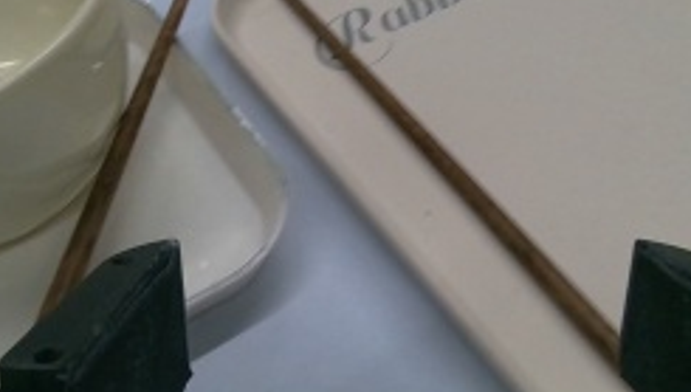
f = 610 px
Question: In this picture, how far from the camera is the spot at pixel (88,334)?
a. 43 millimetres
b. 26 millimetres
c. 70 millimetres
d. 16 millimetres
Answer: c

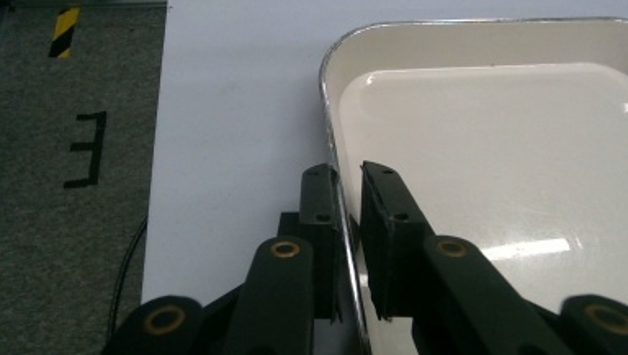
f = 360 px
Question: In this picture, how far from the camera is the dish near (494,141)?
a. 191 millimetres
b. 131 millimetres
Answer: b

